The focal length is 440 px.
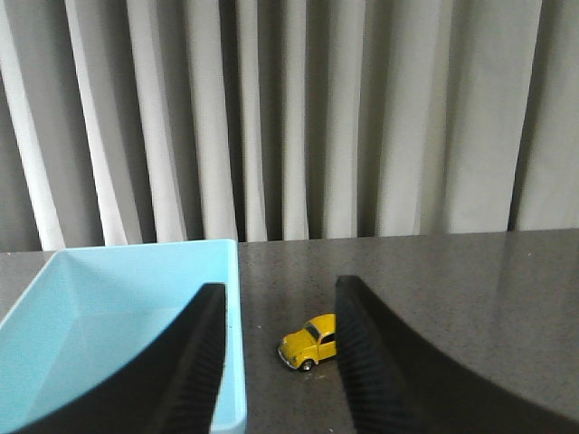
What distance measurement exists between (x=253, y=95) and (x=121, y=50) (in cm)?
23.5

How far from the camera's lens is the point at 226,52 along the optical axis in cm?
74.8

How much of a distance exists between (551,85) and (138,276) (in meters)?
0.744

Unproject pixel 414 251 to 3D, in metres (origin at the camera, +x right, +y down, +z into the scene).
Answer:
(0.224, 0.099, 0.799)

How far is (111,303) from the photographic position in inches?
24.62

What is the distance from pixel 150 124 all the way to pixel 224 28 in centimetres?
20.5

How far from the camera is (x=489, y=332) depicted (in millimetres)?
581

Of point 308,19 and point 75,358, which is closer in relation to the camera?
point 75,358

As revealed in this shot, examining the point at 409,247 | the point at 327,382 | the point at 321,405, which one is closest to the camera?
the point at 321,405

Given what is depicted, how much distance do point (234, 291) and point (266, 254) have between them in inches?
12.14

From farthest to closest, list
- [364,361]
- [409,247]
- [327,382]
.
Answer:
[409,247] → [327,382] → [364,361]

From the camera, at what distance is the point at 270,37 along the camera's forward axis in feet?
2.466

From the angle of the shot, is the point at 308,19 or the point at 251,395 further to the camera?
the point at 308,19

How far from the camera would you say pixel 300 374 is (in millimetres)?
527

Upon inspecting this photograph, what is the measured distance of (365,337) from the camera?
90 mm

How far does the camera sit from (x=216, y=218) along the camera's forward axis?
2.761ft

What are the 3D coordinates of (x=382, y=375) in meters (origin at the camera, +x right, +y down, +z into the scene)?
(0.016, 0.032, 0.079)

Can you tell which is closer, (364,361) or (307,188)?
(364,361)

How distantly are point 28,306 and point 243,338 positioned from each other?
10.17 inches

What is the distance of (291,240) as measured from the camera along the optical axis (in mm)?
870

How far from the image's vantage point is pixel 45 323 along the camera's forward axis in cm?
53.4

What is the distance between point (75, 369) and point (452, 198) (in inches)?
27.49

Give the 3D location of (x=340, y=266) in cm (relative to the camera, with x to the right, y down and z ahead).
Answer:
(8.7, 12.0, 76.6)
